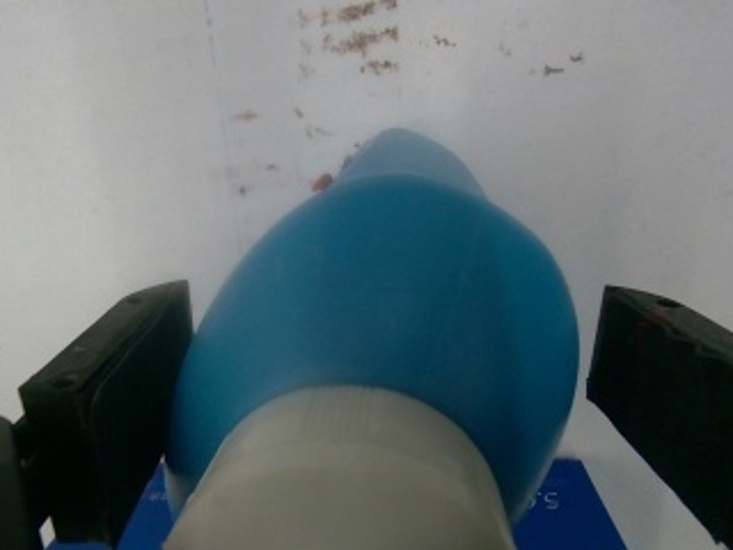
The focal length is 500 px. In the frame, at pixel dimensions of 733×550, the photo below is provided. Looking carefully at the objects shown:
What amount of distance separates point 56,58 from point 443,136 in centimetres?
17.1

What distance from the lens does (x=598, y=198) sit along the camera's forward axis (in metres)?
0.217

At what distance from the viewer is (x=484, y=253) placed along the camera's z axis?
0.064 metres

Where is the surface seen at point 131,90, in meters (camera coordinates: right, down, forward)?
(-0.102, -0.080, 0.211)

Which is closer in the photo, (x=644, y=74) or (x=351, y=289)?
(x=351, y=289)

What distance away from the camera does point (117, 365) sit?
68mm

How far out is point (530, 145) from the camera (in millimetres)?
212

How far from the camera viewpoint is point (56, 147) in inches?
8.62

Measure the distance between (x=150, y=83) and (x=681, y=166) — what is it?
0.747 feet

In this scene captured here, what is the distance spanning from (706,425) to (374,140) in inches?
6.09

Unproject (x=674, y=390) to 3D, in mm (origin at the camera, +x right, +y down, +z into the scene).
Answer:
(47, 18, 79)

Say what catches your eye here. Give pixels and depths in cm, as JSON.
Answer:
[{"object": "bottle", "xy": [395, 264], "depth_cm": 6.2}]

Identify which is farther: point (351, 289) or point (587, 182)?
point (587, 182)

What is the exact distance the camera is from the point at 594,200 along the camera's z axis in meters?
0.218

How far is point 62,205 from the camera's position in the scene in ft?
0.744

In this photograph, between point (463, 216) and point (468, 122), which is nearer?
point (463, 216)

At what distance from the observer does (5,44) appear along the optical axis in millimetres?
207

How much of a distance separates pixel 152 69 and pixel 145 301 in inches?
6.39
